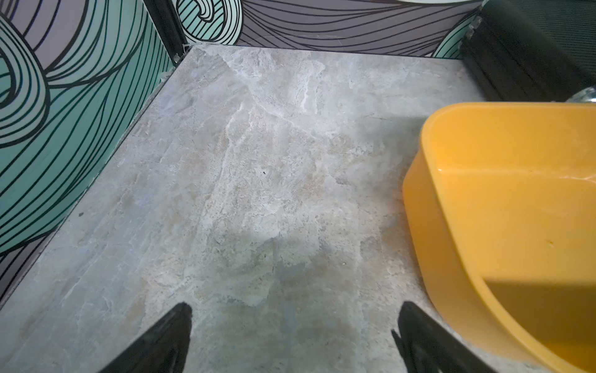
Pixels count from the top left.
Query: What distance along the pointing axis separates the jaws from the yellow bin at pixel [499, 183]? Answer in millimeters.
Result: Approx. 114 mm.
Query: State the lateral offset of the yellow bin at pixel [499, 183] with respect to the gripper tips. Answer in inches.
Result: That's 7.6 in right.
